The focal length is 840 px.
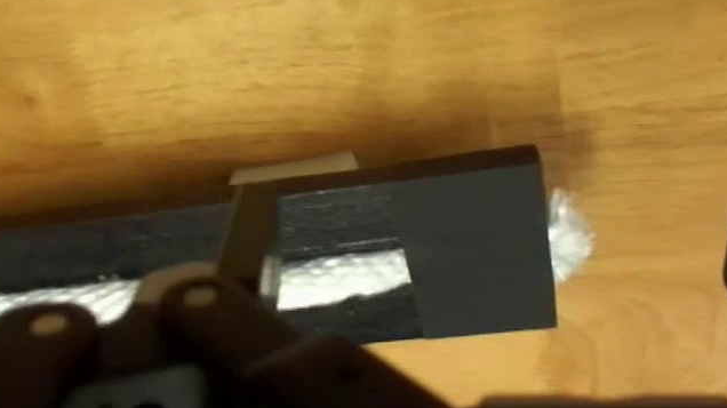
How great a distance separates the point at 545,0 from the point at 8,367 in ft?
0.788

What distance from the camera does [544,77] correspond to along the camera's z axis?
311mm

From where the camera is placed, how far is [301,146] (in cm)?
33.6

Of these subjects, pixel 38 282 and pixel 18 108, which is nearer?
pixel 38 282

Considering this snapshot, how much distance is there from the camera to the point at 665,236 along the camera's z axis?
342 millimetres

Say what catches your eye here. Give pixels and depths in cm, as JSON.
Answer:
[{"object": "white tuft", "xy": [570, 234], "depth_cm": 28.2}]

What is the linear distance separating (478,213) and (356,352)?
187 mm

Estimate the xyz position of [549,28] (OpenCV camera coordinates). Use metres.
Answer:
(0.067, -0.064, 0.300)

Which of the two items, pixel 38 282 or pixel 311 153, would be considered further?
pixel 311 153

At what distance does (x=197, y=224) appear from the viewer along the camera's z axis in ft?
0.963

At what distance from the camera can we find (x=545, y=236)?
283mm

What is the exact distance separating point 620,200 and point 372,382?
0.264m

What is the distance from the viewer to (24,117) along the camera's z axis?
34.1 cm

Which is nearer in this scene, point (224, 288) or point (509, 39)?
point (224, 288)

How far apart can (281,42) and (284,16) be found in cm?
1.1

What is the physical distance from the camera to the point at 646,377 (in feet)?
1.254

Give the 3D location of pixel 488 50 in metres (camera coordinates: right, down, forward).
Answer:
(0.046, -0.057, 0.307)

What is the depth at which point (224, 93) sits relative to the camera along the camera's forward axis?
32.7 centimetres
